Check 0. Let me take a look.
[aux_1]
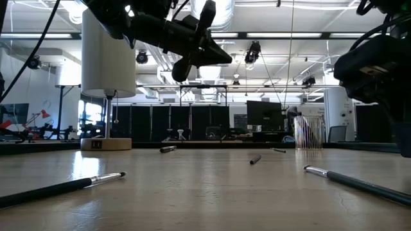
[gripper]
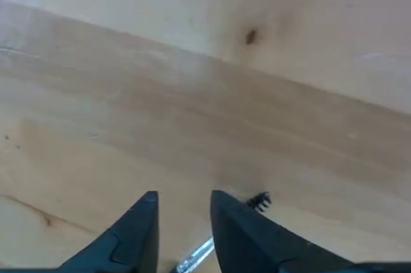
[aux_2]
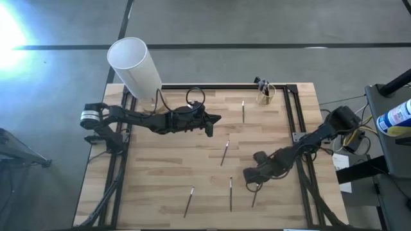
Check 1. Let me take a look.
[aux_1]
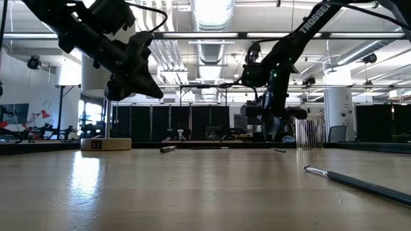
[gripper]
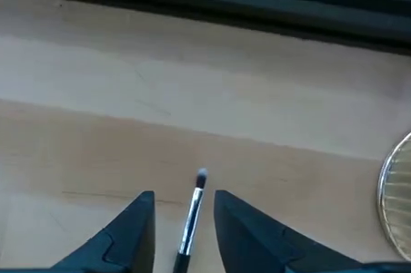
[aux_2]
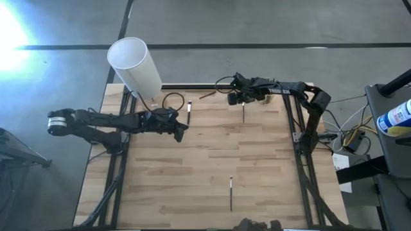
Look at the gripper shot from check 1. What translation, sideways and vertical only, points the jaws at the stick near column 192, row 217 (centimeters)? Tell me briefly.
Move 0.3 centimetres right and 1.6 centimetres down.
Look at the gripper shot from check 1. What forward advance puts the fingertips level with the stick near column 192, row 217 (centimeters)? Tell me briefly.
1.7 centimetres or so.
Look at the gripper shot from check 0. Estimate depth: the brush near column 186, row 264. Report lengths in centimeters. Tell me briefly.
Maybe 13.0 centimetres.
